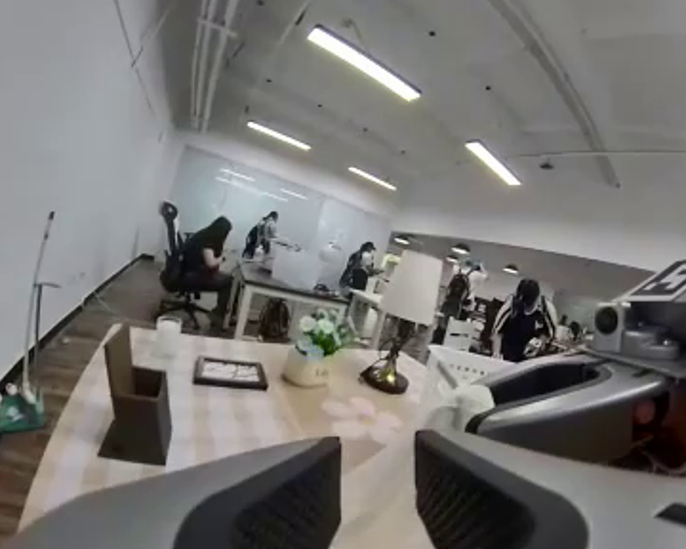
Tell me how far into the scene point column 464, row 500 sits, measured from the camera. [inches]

Point column 464, row 500 sits about 2.7 inches away.

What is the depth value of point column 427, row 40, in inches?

Approximately 99.8 inches.

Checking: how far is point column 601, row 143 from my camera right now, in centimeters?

Estimated at 261.5 centimeters.

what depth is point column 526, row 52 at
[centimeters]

That's 207.3 centimeters.

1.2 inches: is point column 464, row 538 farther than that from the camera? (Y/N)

Y

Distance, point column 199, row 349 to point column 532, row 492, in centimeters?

~74.8 centimeters

